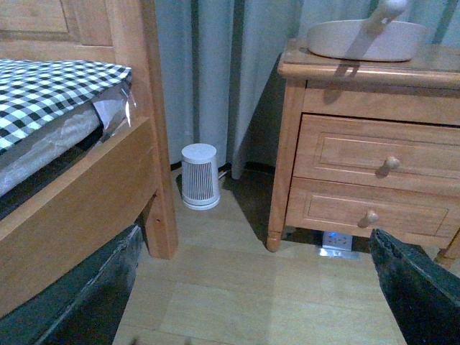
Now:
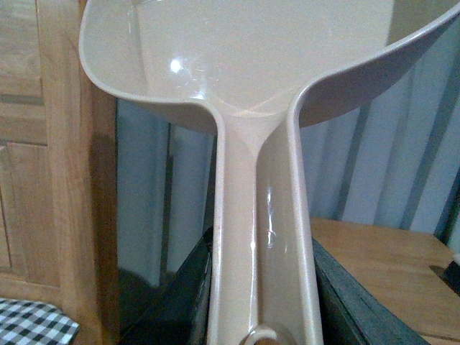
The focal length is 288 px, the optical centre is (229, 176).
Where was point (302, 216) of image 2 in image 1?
moved
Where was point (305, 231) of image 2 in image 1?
moved
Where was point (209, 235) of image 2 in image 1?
on the gripper
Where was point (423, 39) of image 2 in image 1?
moved
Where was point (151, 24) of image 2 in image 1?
out of view
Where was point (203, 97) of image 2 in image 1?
out of view
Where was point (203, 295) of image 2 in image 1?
on the gripper
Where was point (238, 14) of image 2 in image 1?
out of view
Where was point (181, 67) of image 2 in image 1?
out of view
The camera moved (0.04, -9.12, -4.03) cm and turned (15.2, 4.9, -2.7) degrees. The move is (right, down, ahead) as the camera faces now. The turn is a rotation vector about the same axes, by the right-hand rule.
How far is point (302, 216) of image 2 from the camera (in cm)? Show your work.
Match in image 1: it moved, so can't triangulate
Depth by eye ≈ 7.5 cm
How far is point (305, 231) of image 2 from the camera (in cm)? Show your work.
Match in image 1: it moved, so can't triangulate
Depth by eye ≈ 7.4 cm
